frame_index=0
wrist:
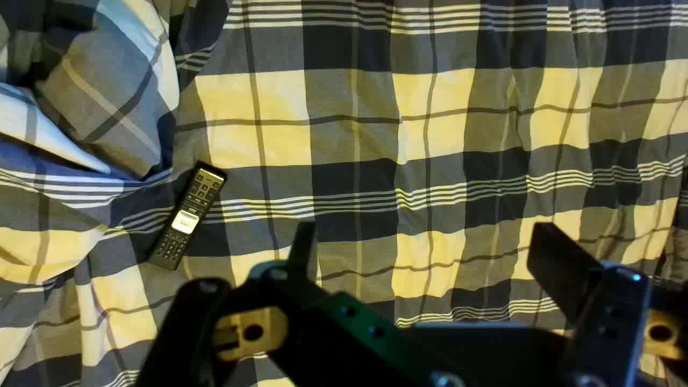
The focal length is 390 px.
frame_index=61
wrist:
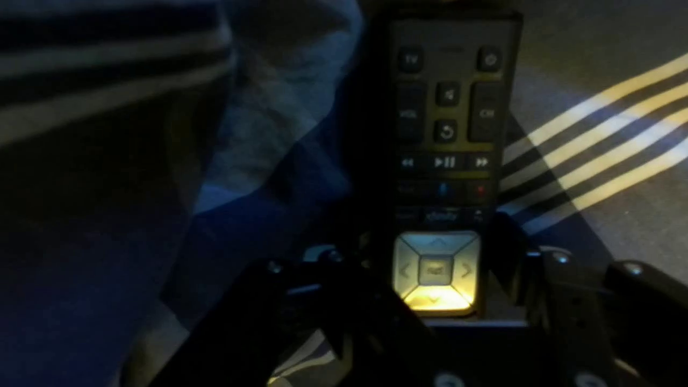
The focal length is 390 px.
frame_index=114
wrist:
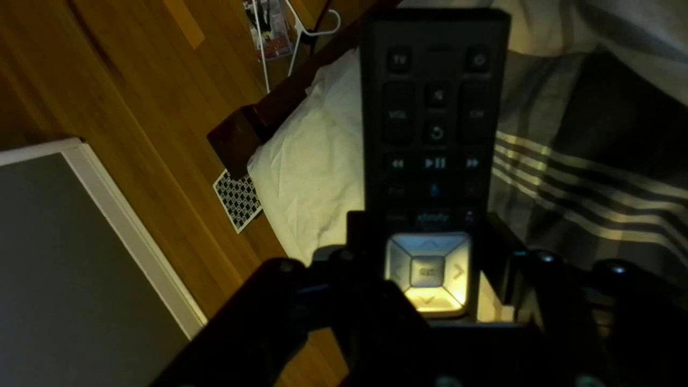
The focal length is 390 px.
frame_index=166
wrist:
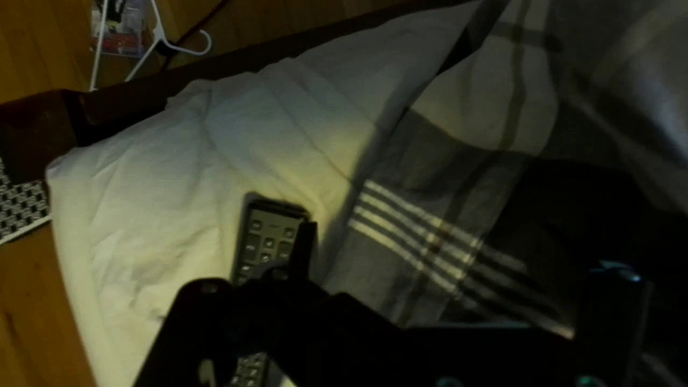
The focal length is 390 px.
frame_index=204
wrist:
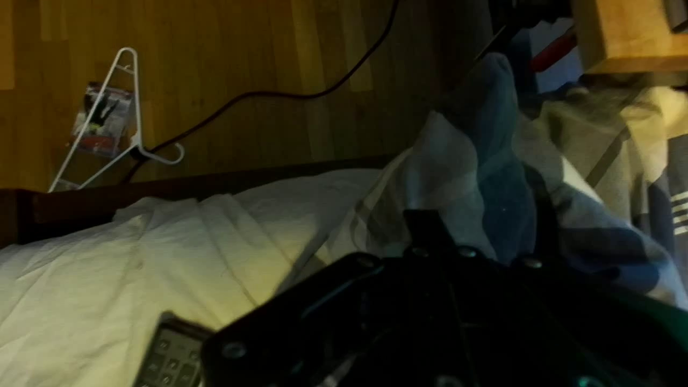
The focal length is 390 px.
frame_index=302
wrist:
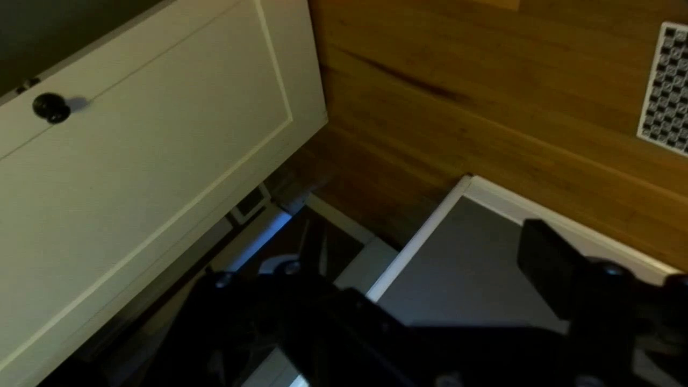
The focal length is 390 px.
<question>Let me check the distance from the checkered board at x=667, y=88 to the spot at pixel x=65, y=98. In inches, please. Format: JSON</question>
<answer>{"answer_in": 58}</answer>
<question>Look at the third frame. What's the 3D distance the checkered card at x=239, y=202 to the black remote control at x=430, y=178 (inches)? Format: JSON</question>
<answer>{"answer_in": 49}</answer>
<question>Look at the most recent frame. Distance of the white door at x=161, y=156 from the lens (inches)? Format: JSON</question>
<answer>{"answer_in": 55}</answer>
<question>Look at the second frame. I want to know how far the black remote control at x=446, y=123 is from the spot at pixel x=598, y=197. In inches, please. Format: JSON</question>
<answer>{"answer_in": 3}</answer>
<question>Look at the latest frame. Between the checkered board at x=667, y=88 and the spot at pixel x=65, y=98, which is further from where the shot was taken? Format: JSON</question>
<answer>{"answer": "spot at pixel x=65, y=98"}</answer>
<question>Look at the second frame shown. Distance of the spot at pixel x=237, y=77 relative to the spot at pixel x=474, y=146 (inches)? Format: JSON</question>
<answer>{"answer_in": 3}</answer>
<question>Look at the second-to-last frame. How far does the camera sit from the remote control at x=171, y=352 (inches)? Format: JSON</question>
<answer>{"answer_in": 13}</answer>
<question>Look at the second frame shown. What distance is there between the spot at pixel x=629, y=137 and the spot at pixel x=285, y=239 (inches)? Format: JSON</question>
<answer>{"answer_in": 5}</answer>
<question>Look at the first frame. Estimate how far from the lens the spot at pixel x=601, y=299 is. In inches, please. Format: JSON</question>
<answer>{"answer_in": 4}</answer>
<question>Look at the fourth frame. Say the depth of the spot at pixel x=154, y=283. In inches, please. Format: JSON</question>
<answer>{"answer_in": 13}</answer>
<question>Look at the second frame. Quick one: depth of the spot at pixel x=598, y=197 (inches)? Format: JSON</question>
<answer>{"answer_in": 6}</answer>
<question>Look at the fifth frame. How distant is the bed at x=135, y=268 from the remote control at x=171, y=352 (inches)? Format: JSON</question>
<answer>{"answer_in": 3}</answer>
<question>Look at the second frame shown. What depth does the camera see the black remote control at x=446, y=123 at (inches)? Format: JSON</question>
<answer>{"answer_in": 5}</answer>
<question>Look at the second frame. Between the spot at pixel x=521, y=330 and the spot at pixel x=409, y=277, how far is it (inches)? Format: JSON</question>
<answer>{"answer_in": 2}</answer>
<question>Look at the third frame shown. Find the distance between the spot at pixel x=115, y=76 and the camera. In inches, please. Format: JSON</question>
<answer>{"answer_in": 54}</answer>
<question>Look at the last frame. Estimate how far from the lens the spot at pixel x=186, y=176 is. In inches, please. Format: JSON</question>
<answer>{"answer_in": 61}</answer>
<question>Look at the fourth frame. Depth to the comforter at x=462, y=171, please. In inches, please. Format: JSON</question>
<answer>{"answer_in": 10}</answer>
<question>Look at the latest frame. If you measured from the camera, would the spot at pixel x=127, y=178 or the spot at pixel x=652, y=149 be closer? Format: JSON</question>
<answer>{"answer": "spot at pixel x=652, y=149"}</answer>
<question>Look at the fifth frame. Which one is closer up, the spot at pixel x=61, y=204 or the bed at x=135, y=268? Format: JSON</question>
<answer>{"answer": "bed at x=135, y=268"}</answer>
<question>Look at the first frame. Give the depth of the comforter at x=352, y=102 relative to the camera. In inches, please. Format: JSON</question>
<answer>{"answer_in": 25}</answer>
